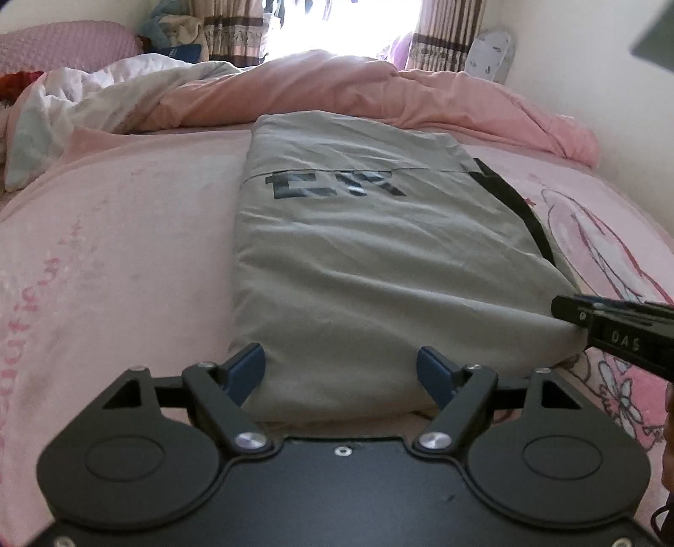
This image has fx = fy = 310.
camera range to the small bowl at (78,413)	No small bowl in this image
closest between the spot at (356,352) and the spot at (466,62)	The spot at (356,352)
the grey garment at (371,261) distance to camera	197 mm
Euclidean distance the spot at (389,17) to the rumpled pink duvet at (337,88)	2433 mm
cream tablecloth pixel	Not in view
